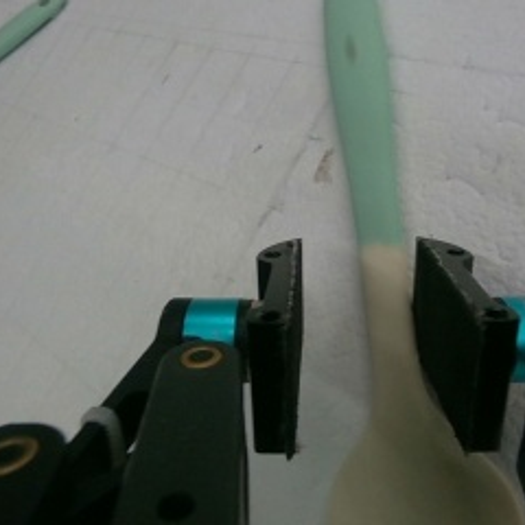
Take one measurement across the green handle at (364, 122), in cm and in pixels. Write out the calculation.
True size ≈ 1.6 cm
Edge pixels: (338, 125), (392, 119)
Apparent size = √((392 - 338)² + (125 - 119)²) = 54 px
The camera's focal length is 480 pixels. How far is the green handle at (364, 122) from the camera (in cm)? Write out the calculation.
Distance = focal length × true size / apparent size = 480 × 1.6 / 54 = 14.2 cm
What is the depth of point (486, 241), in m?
0.109
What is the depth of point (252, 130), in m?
0.150
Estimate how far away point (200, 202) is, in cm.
14.8
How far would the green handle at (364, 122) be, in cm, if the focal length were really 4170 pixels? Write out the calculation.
Distance = focal length × true size / apparent size = 4170 × 1.6 / 54 = 123.6 cm
